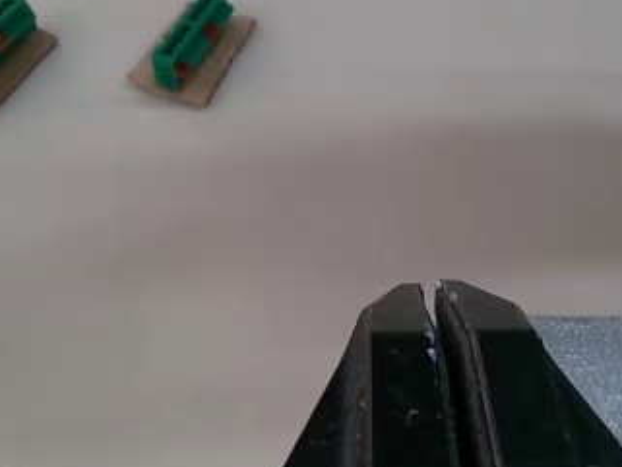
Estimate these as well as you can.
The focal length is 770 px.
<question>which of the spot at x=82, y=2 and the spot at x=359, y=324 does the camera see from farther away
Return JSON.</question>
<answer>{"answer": "spot at x=82, y=2"}</answer>
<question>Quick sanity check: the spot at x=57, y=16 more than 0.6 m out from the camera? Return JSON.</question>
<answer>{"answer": false}</answer>
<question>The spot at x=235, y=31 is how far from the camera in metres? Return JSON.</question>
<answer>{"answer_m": 0.297}</answer>
